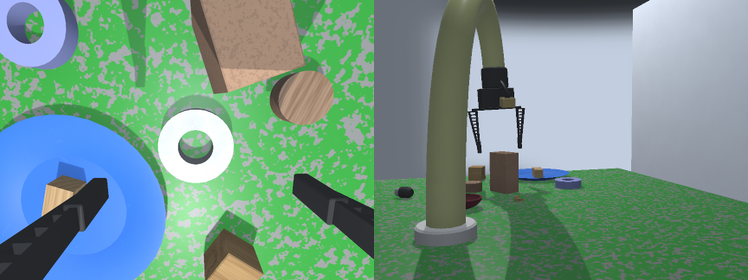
Query: What is the distance between the camera and the cylinder at pixel (x=302, y=97), in millimetres? Roughly is fine.
Result: Approx. 175 millimeters
Query: What depth does the camera see the box at pixel (x=245, y=41) at, in millimetres? Roughly is fine.
Result: Approx. 100 millimeters
Query: The plate at pixel (x=83, y=159) — depth, in millimetres? Roughly is fine.
Result: Approx. 214 millimeters
Query: Guess how far the block at pixel (x=231, y=259) is from the lens. Answer in millimetres. Roughly is fine.
Result: Approx. 191 millimeters
